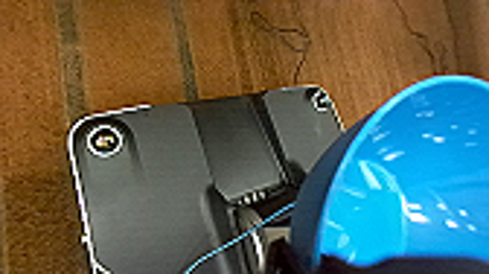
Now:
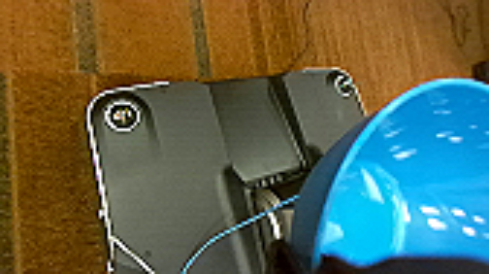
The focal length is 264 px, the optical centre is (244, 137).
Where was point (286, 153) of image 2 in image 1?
[268, 169]
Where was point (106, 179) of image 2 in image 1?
[88, 205]
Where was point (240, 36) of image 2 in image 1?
[220, 55]
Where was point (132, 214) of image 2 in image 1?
[116, 238]
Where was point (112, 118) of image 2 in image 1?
[94, 144]
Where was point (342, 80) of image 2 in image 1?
[318, 97]
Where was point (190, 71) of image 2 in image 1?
[173, 90]
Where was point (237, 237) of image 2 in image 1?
[222, 258]
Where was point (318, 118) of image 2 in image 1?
[297, 133]
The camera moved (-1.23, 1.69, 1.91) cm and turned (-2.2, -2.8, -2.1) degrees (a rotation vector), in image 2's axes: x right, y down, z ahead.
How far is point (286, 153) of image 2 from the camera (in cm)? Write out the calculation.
Same point in image 1: (268, 169)
Lens distortion: small
With the camera's turn undone = (268, 169) rotated by (2.2, 2.8, 2.1) degrees = (280, 160)
Shift in y = 160 − 153 = 7 px, too small to triangulate
Depth ≈ 61.1 cm
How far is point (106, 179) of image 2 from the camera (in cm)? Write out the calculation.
Same point in image 1: (88, 205)
Lens distortion: small
With the camera's turn undone = (88, 205) rotated by (2.2, 2.8, 2.1) degrees = (104, 187)
Shift in y = 187 − 179 = 8 px, too small to triangulate
Depth ≈ 43.1 cm
